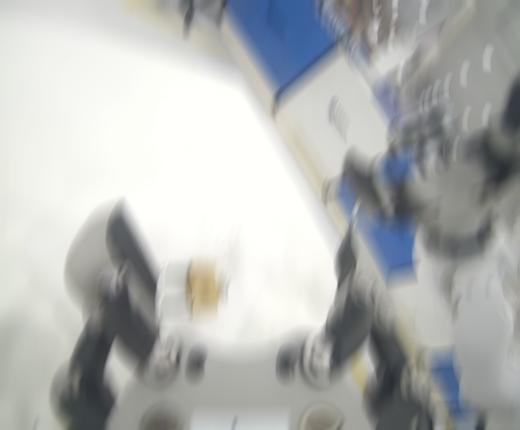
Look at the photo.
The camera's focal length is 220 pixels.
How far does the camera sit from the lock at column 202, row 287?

8.4 inches

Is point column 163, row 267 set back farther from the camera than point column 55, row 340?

yes

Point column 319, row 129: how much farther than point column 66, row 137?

109.0 inches

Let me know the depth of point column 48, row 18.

34.5 inches

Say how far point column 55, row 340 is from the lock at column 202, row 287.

4.6 inches

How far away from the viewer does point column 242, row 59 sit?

112.0 inches

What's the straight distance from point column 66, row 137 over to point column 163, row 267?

5.9 inches

